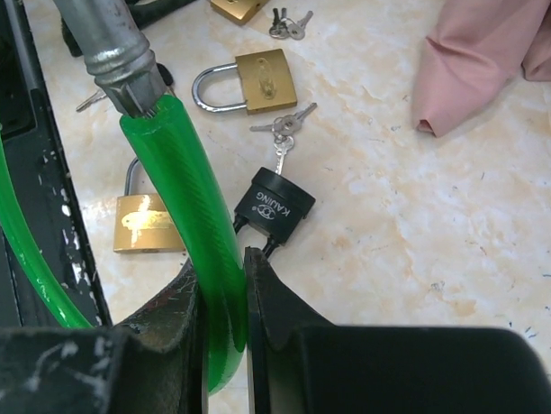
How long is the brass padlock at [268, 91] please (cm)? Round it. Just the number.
10
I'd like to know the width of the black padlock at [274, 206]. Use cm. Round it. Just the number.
5
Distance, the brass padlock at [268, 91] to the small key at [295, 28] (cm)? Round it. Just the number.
10
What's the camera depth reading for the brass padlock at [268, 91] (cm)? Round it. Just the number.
38
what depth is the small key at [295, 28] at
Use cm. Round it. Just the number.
42
